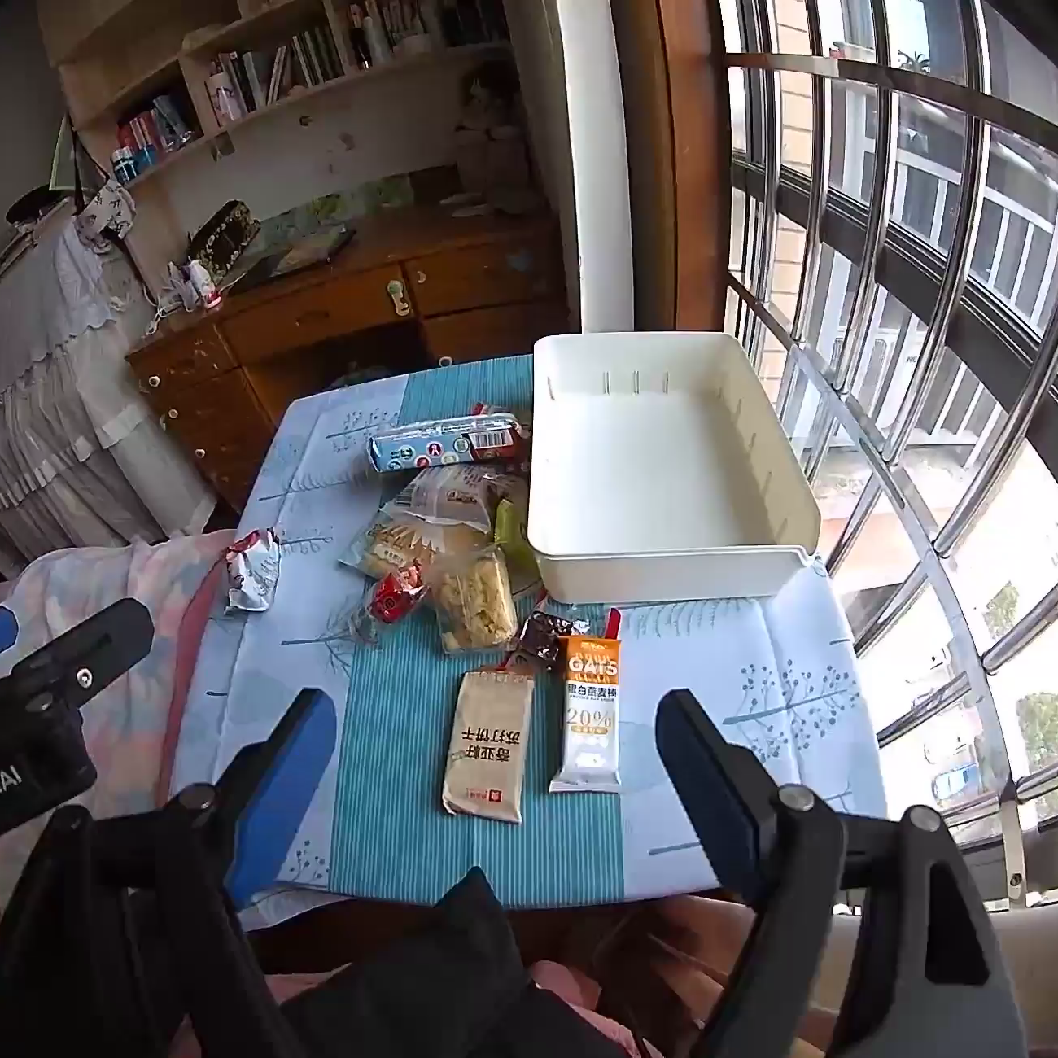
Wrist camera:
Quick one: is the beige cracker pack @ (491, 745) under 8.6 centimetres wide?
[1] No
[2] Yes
2
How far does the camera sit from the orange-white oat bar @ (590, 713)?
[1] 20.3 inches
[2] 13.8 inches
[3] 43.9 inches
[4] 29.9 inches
2
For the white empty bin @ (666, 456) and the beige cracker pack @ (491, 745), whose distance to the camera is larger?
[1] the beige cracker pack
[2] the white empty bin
2
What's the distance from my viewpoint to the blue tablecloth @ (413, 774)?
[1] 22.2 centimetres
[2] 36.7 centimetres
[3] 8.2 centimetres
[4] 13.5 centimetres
2
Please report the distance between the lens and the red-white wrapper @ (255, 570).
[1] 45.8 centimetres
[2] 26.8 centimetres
1
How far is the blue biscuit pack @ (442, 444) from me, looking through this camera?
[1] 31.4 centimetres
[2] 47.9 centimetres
2
